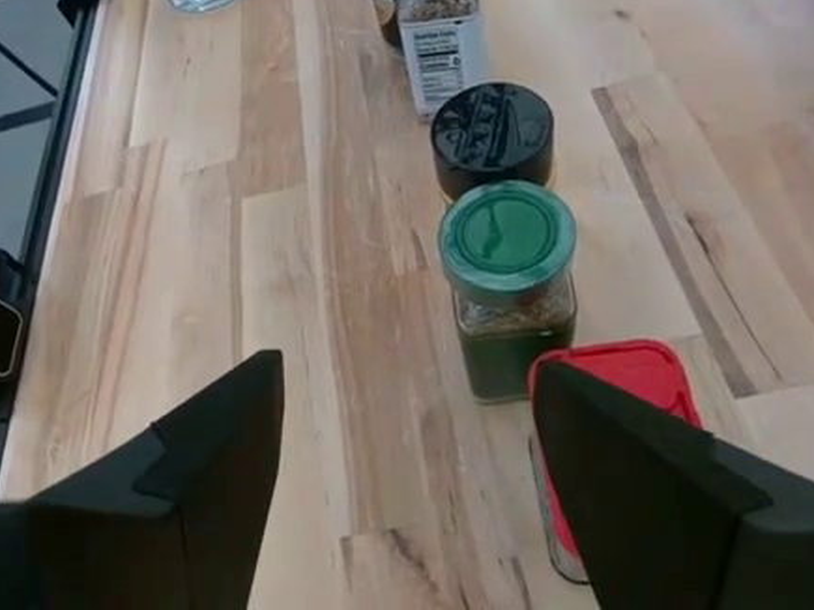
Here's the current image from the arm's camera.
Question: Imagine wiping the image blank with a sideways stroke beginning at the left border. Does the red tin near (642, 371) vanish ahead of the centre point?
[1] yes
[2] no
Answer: [2] no

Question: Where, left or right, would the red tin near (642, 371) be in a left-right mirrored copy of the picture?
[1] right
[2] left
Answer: [2] left

